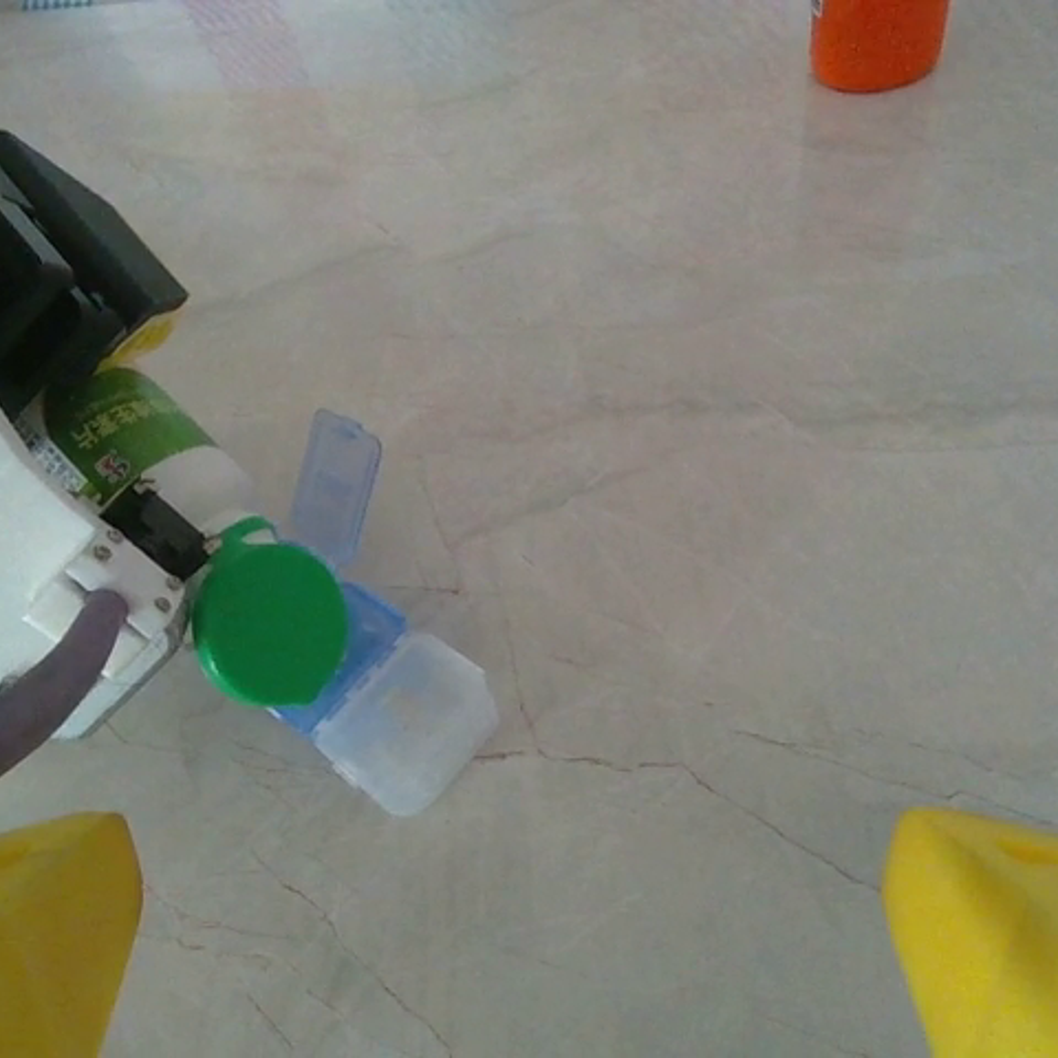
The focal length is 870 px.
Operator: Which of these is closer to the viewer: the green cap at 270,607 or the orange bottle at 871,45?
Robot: green cap
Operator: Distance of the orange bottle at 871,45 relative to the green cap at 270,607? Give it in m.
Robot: 0.334
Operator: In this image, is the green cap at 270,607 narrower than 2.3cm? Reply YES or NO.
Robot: NO
